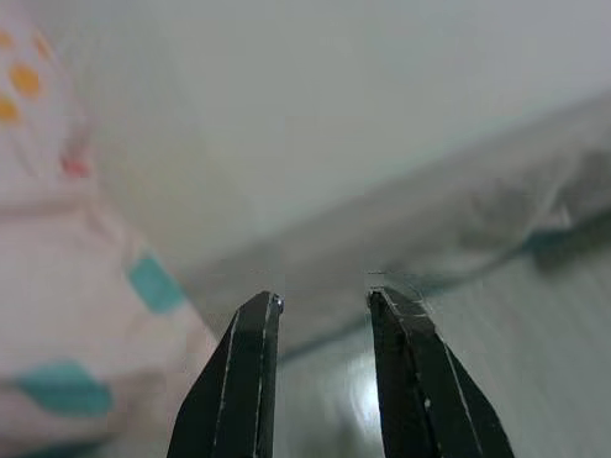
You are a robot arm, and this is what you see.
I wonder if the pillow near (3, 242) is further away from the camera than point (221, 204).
No.
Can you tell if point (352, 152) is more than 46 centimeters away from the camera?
No.
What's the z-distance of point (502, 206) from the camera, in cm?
That's 39.1 centimeters.
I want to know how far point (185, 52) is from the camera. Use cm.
35.5 centimeters, roughly.
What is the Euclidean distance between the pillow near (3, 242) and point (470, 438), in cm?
Close to 19.8 centimeters.
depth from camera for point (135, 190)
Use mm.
I'd estimate 297 millimeters.
